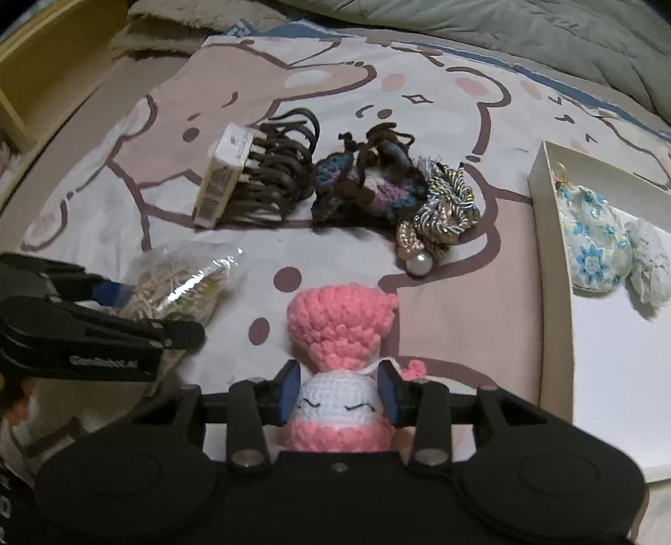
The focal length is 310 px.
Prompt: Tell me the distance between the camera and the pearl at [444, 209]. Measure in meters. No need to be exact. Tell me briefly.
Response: 0.20 m or so.

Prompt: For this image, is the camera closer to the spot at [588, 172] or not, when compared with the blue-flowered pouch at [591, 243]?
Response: Nope

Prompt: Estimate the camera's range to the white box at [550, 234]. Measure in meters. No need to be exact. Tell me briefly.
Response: Roughly 0.19 m.

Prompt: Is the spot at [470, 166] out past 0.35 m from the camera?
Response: Nope

